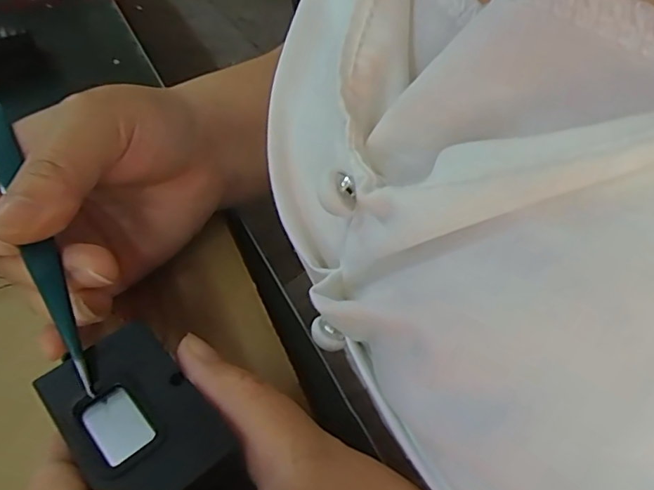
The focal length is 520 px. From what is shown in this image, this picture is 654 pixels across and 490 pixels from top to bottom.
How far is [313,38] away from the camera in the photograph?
15.2 centimetres

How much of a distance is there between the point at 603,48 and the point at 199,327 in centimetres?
17.4

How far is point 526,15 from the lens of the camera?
0.088 metres

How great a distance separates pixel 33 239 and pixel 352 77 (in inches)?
3.97

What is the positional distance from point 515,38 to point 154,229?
0.166 meters

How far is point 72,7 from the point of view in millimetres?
485

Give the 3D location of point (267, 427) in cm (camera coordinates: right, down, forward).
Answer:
(-1.5, 4.4, 12.7)

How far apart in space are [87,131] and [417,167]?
4.48 inches

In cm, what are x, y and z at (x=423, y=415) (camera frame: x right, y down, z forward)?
(2.3, 4.1, 12.4)

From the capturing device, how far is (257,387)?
0.441ft

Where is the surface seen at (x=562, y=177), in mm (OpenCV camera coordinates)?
(35, -10, 76)

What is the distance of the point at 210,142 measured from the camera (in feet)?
0.729

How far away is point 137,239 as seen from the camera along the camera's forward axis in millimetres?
214

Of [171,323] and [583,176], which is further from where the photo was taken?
[171,323]

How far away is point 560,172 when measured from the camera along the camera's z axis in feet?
0.249

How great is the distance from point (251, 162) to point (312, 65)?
10.5cm

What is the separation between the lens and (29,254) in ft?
0.495

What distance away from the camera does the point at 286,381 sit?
0.192m

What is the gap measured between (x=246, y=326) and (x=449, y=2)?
0.456 ft

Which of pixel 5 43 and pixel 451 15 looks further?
pixel 5 43

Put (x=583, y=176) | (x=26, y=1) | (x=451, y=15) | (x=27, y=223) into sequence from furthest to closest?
(x=26, y=1) → (x=27, y=223) → (x=451, y=15) → (x=583, y=176)

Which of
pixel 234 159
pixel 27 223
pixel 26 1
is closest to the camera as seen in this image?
pixel 27 223

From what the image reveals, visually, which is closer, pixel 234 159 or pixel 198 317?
pixel 198 317
